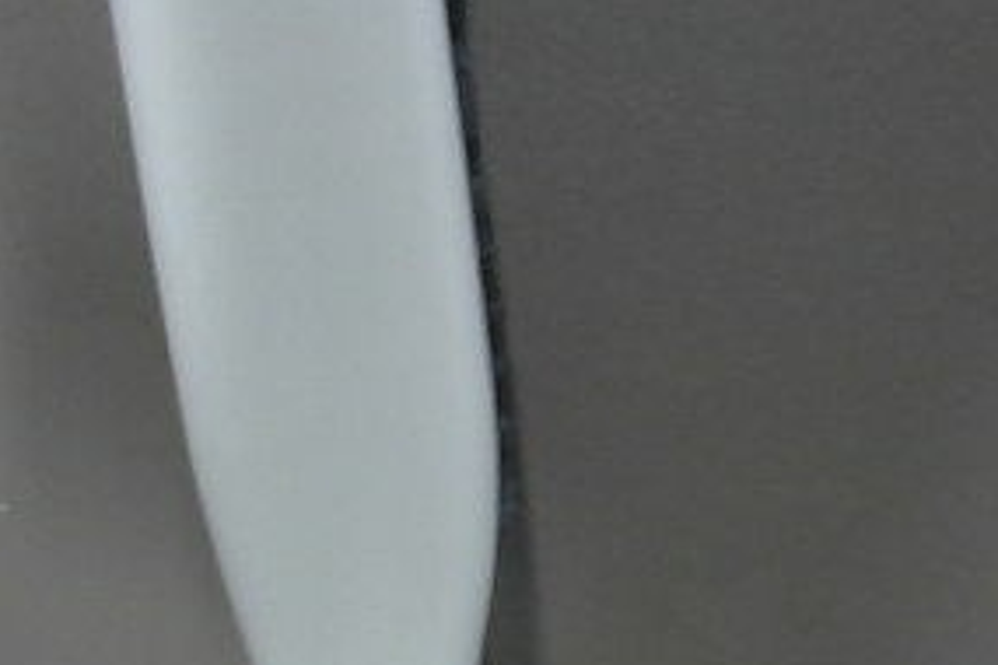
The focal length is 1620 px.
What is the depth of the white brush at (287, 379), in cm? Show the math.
True size ≈ 3.7 cm
Opposite edges: (180, 396), (484, 348)
Size in the image = sqrt((484 - 180)^2 + (396 - 348)^2) = 308 px
Depth = focal length * true size / size in the image = 1620 * 3.7 / 308 = 19.5 cm
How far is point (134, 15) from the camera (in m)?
0.192
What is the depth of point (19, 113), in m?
0.248
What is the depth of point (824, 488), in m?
0.240
